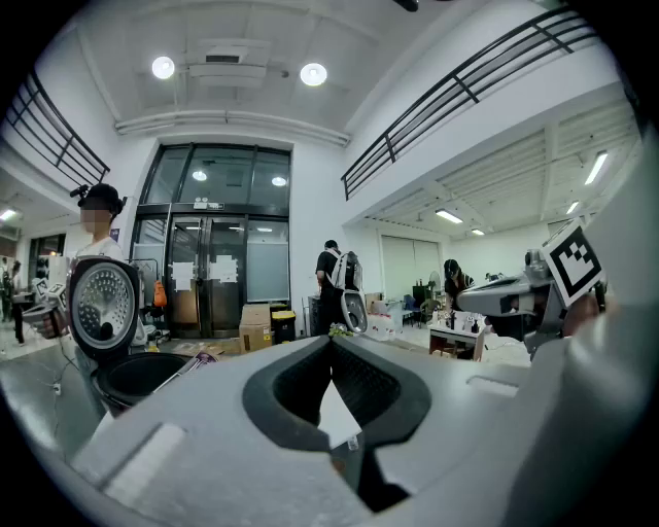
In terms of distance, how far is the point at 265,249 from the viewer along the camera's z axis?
10.234 ft

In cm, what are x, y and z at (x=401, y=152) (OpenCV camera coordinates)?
(122.0, -180.5, 212.3)

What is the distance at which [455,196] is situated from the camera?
2.35 meters

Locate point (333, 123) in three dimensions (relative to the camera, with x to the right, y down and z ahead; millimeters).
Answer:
(136, -3337, 2998)

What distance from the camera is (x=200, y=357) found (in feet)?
0.95

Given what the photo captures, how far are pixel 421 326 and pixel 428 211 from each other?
2843 mm

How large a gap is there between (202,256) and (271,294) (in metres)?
1.59

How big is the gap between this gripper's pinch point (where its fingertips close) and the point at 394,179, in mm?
2444

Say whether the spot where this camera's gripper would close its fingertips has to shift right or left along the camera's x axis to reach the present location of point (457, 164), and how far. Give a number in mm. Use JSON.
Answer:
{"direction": "right", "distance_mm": 1443}

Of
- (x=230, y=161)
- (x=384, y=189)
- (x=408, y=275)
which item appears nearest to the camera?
(x=384, y=189)

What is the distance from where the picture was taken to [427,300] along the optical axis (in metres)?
3.65

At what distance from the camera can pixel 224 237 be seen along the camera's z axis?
2.77 meters

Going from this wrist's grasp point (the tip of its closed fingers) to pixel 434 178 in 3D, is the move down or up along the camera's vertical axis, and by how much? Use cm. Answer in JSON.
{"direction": "up", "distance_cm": 110.3}

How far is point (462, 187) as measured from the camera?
210.7cm

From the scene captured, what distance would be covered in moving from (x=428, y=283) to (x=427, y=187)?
2.97 metres

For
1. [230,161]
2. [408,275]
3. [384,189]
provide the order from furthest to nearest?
[408,275] → [230,161] → [384,189]

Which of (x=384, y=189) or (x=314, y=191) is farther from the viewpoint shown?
(x=314, y=191)

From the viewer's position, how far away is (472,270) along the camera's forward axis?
4331 mm

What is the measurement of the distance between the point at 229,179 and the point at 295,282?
2756 mm

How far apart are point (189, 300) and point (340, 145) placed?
16.821 ft

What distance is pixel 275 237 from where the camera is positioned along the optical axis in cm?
323.2

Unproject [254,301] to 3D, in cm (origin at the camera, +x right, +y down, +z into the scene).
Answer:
(-146.9, 80.6, 292.2)

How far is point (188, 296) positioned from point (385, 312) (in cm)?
400.9

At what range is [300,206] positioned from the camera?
125.74 inches

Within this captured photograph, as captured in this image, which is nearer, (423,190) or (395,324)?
(423,190)

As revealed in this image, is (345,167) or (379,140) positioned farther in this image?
(345,167)

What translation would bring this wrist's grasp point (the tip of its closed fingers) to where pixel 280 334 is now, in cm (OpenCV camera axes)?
(-81.6, 120.3, 236.1)
